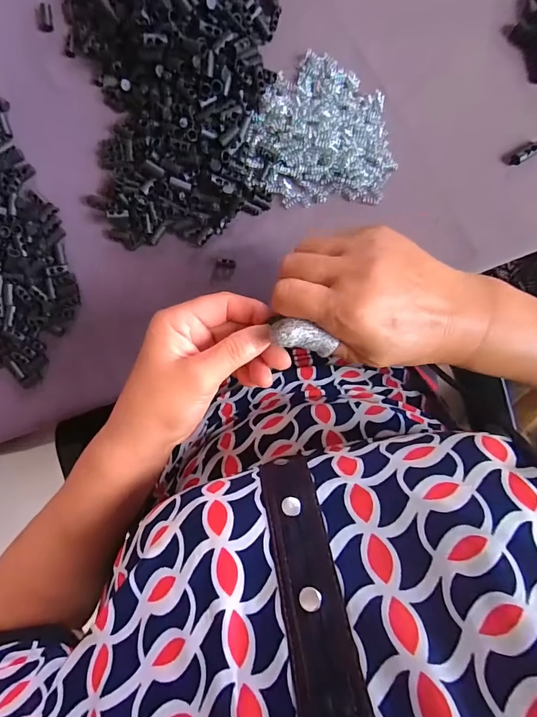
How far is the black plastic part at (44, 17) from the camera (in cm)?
33.3
